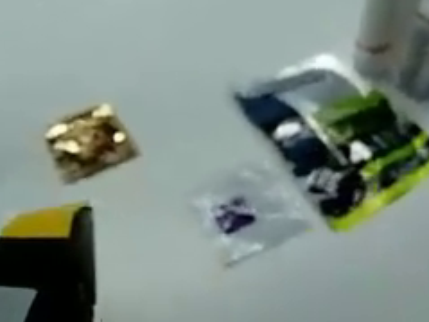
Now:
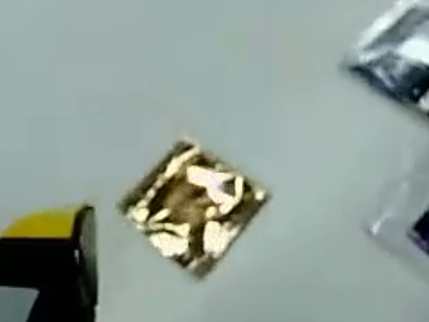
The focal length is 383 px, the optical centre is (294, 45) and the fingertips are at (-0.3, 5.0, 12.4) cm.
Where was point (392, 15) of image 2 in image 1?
[294, 70]
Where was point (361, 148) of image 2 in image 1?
[214, 148]
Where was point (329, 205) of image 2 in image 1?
[173, 175]
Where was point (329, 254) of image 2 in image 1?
[158, 203]
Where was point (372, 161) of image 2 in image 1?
[216, 158]
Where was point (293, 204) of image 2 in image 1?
[152, 164]
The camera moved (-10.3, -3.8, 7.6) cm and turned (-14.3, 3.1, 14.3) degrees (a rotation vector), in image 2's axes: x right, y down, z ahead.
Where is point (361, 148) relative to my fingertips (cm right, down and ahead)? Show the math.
Same point in image 1: (214, 148)
Lens distortion: small
With the camera's turn undone = (214, 148) rotated by (14.3, -3.1, -14.3) degrees = (211, 70)
Parallax in x = 211 − 361 = -150 px
Pixels from centre = 211 − 294 = -83 px
Depth = (focal length × move right − pixels from centre × move ahead) ÷ parallax = (383 × (-10.3) − (-83) × 7.6) ÷ (-150) = (-3944.9 − (-630.8)) ÷ (-150) = -3314.1 ÷ (-150) = 22.1 cm
Right of the camera ≈ 4.0 cm
Down from the camera ≈ 6.1 cm
Offset = (right, down, depth) − fingertips = (4.0, 6.1, 22.1) − (-0.3, 5.0, 12.4) = (4.3, 1.1, 9.7) cm
Would the fingertips close on that exact spot? no
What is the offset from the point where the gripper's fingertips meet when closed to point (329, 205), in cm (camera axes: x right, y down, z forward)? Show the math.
Same point in image 1: (173, 175)
Lens distortion: too large to triangulate
Estimated depth ≈ 18.9 cm
Right of the camera ≈ 1.8 cm
Down from the camera ≈ 8.5 cm
Offset = (right, down, depth) − fingertips = (1.8, 8.5, 18.9) − (-0.3, 5.0, 12.4) = (2.1, 3.5, 6.5) cm
Would the fingertips close on that exact spot? no
